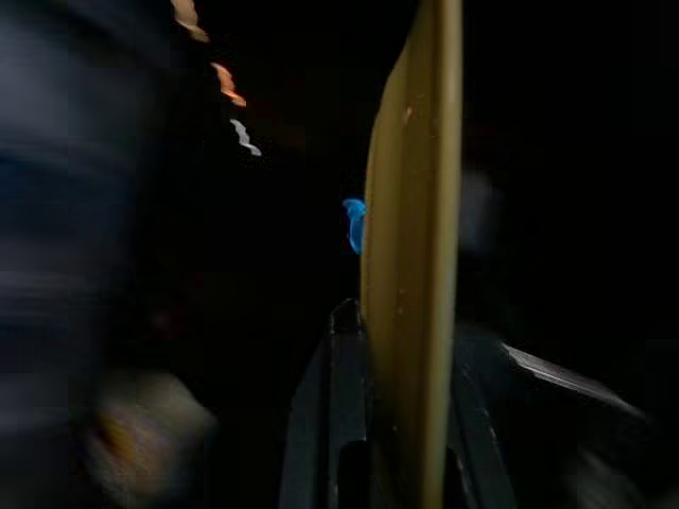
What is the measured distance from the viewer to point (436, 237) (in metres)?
0.061

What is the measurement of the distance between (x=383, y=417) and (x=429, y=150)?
47mm

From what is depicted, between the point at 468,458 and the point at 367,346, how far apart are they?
2.9cm

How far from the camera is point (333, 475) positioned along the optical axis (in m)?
0.064

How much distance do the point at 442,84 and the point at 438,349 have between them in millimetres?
38

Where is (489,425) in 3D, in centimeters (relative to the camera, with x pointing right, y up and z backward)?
(2.4, -2.9, -7.1)

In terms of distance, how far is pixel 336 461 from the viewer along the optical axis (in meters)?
0.065

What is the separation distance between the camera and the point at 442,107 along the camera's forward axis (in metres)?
0.062

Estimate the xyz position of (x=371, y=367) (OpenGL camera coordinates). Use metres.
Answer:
(0.005, -0.023, -0.085)

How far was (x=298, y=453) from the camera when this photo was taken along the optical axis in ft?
0.224

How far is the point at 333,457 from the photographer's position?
66mm

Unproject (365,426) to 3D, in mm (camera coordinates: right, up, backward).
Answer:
(3, -29, -70)

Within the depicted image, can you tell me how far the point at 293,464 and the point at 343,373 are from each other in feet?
0.059

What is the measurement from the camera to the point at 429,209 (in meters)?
0.063

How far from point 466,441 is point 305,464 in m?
0.026

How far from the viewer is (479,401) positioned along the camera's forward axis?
7.5 centimetres

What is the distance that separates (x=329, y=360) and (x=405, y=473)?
0.024 m

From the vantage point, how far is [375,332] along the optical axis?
8.8 cm
